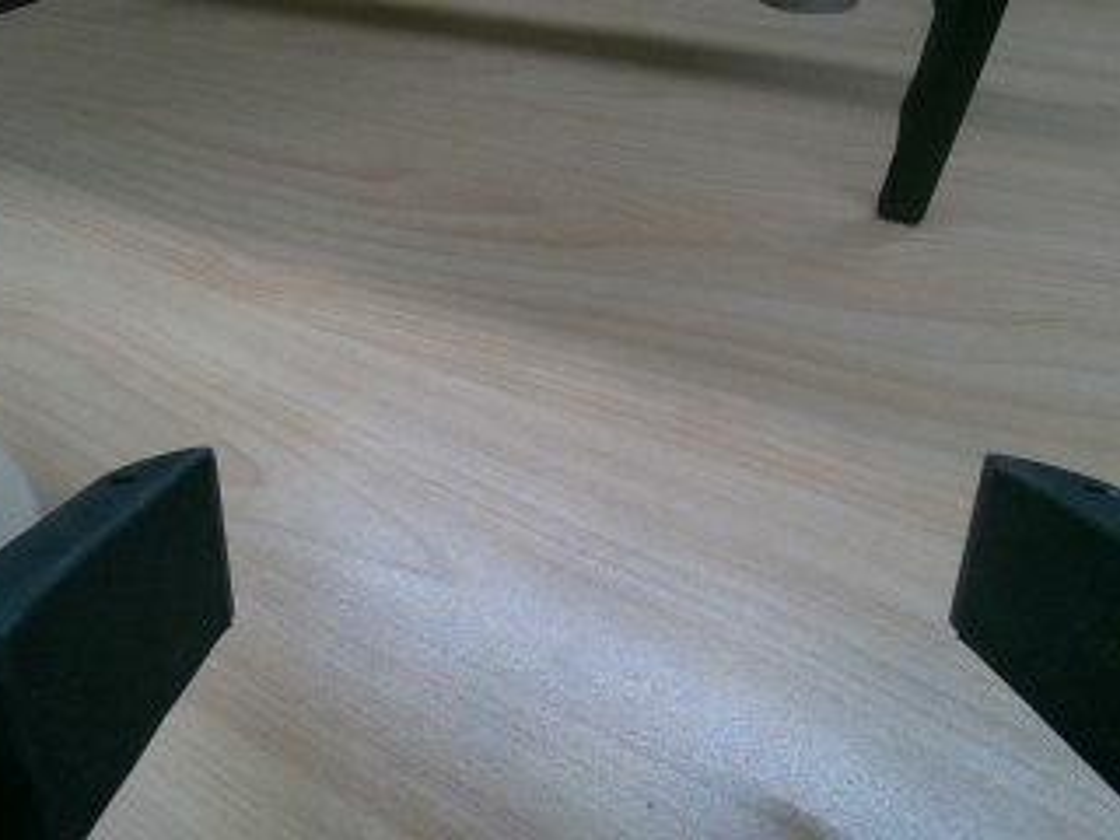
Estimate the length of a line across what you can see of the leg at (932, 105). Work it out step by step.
Actual size ≈ 1.8 cm
Edge pixels: (904, 96), (964, 116)
Size in the image = √((964 − 904)² + (116 − 96)²) = 63 px
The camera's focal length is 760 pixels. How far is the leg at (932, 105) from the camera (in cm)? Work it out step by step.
Distance from the camera = focal length × actual size ÷ size in the image = 760 × 1.8 ÷ 63 = 21.7 cm
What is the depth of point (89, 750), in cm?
6.5
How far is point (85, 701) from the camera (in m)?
0.065
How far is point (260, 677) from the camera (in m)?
0.140
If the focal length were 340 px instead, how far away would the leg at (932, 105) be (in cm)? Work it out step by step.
Distance from the camera = focal length × actual size ÷ size in the image = 340 × 1.8 ÷ 63 = 9.7 cm
